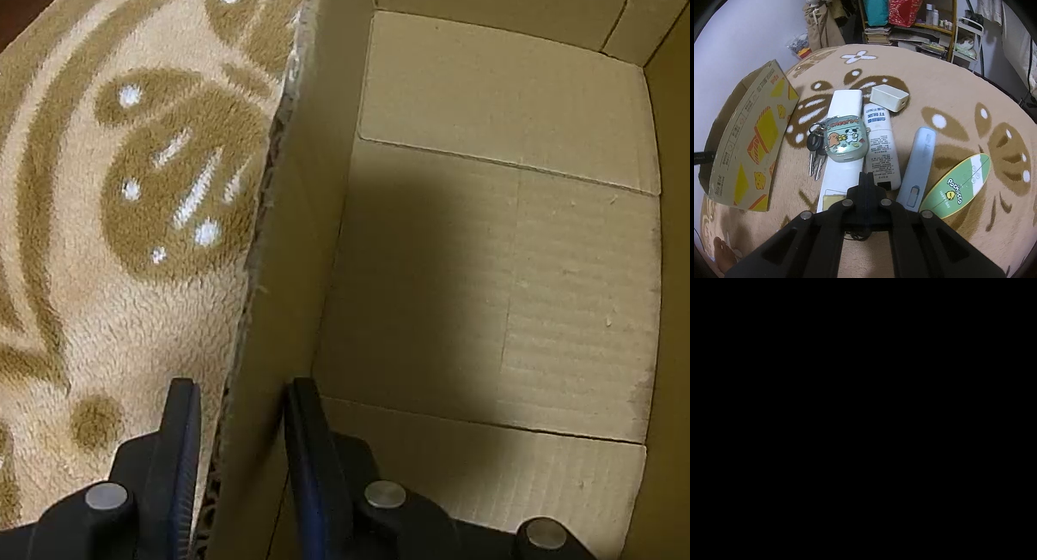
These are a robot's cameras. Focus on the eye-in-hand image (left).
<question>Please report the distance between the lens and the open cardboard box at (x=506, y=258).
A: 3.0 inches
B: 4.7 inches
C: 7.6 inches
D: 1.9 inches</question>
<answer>C</answer>
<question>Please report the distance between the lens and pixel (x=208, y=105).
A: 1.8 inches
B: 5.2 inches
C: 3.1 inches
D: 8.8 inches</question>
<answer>D</answer>
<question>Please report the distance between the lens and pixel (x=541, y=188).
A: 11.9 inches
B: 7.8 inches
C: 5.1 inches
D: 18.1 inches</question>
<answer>B</answer>
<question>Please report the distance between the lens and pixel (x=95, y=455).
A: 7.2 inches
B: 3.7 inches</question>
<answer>A</answer>
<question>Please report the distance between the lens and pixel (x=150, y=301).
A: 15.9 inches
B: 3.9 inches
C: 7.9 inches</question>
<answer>C</answer>
